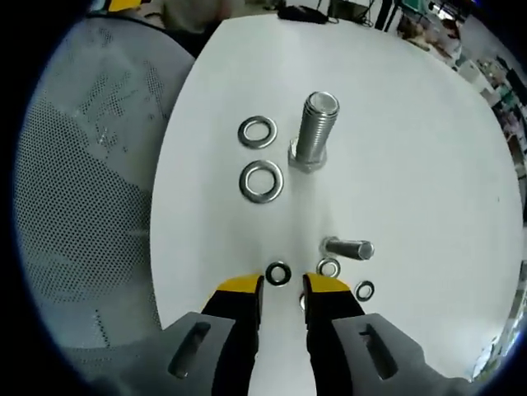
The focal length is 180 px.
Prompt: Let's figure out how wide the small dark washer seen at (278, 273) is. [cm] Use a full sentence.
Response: The span of the small dark washer seen at (278, 273) from edge to edge is 2.0 cm.

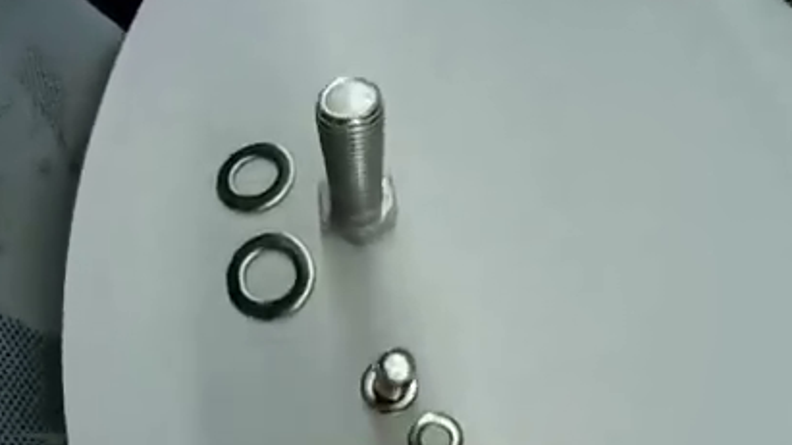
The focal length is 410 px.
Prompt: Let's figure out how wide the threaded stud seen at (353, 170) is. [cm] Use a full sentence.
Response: The span of the threaded stud seen at (353, 170) from edge to edge is 1.9 cm.

